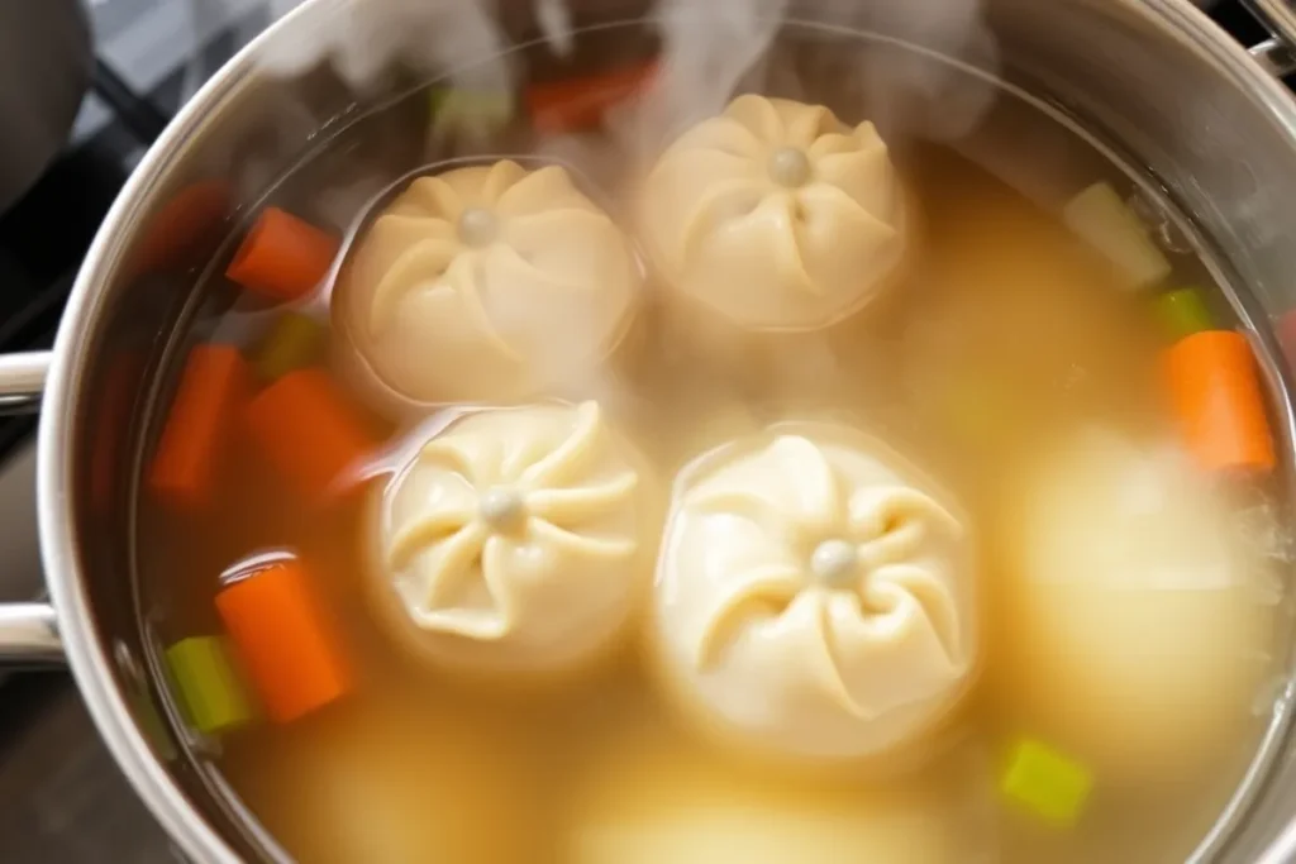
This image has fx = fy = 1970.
Measured across, the pleated dumpling seen at (814, 596) comes to 5.8 centimetres.
In reality, the orange carrot piece seen at (284, 640) is 1.6 centimetres wide.
The distance between the lens and the pleated dumpling seen at (814, 596) is 32.4 centimetres.
At full length, the celery piece seen at (1116, 234) measures close to 2.4 centimetres.
Measured in 3D, the distance from the celery piece seen at (1116, 234) to the pleated dumpling seen at (814, 596) is 11.1 centimetres.
Seen from the camera, the celery piece seen at (1116, 234) lies at a depth of 38.7 centimetres.
